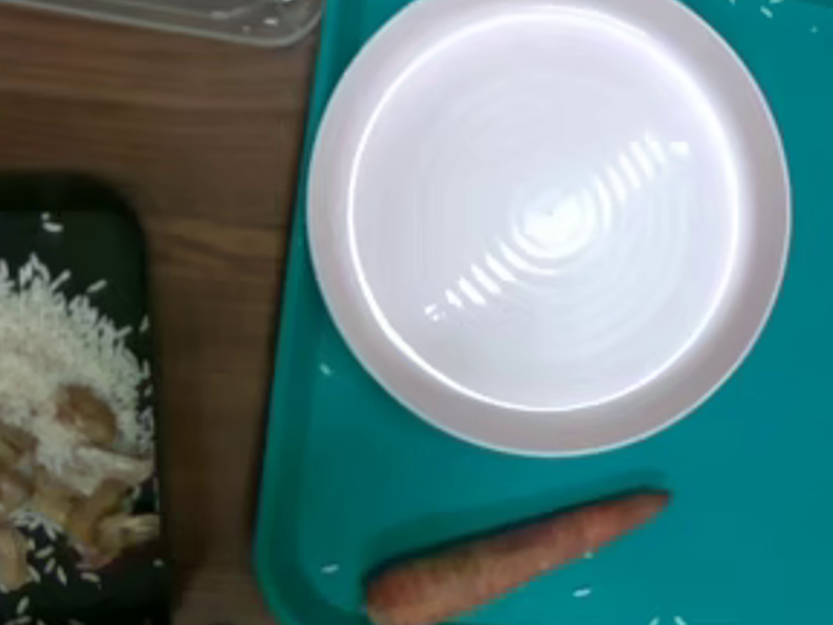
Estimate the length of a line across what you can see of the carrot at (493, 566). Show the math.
Physical size ~ 11.8 cm
Edges: (369, 608), (655, 513)
Apparent size = sqrt((655 - 369)**2 + (608 - 513)**2) = 301 px
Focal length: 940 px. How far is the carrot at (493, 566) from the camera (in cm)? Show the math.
Distance = focal length * physical size / apparent size = 940 * 11.8 / 301 = 36.9 cm
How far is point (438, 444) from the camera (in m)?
0.374
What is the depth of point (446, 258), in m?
0.366
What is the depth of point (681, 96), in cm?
37.6
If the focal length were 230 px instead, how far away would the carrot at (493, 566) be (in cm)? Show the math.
Distance = focal length * physical size / apparent size = 230 * 11.8 / 301 = 9.0 cm
